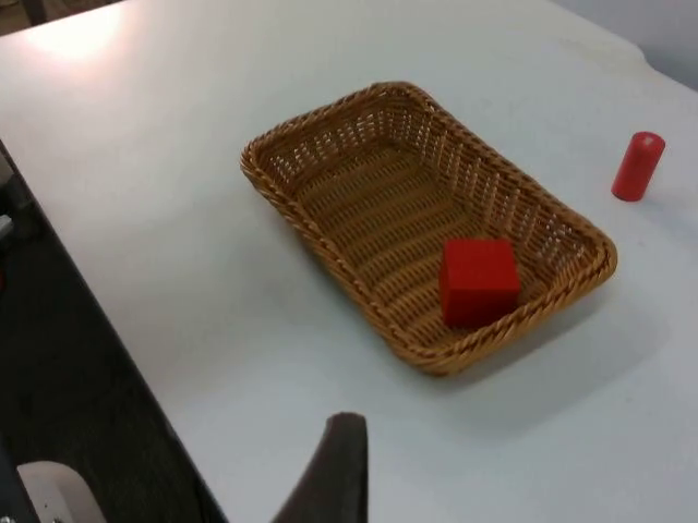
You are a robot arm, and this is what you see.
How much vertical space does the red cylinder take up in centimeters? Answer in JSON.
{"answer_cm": 6.1}
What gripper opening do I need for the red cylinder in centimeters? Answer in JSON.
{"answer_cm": 2.8}
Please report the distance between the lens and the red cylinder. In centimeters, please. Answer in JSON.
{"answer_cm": 59.0}
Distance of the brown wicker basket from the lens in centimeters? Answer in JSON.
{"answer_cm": 62.5}
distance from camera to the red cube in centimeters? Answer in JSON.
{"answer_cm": 47.0}
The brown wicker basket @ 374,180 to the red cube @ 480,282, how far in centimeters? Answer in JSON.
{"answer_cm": 19.5}
